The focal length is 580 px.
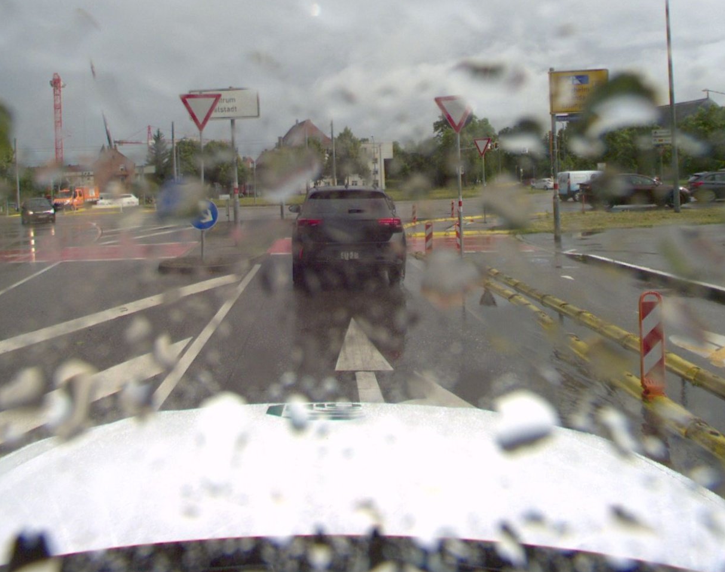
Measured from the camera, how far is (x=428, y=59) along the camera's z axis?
35.5ft

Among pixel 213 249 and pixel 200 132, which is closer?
pixel 200 132

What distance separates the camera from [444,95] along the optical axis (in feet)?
37.1

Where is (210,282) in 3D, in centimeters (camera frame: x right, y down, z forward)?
(-249, -6, 924)

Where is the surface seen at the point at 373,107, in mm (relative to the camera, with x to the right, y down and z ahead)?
(192, -3476, 11144)

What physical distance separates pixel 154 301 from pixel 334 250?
8.65 feet

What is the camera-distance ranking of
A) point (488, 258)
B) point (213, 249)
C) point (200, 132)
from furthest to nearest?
point (213, 249) > point (488, 258) > point (200, 132)

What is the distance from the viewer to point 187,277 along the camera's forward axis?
10729mm

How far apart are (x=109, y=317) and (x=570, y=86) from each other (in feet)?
42.6

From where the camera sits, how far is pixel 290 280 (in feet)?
27.9

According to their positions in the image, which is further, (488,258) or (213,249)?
(213,249)

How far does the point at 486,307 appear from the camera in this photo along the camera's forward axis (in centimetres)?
2332

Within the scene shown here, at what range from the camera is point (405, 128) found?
11206 mm

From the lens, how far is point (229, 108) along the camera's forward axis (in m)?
14.5

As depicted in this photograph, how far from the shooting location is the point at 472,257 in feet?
39.8

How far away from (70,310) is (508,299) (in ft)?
19.3

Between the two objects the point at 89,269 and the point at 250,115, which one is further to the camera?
the point at 250,115

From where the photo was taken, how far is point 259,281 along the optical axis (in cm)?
851

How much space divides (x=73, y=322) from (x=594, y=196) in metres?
25.7

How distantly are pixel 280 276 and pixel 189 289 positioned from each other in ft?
4.63

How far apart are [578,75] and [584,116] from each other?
3.59 feet

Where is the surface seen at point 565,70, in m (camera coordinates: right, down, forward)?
(5.25, -5.58, 15.02)

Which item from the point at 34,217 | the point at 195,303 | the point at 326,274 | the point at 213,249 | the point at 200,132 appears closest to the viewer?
the point at 195,303
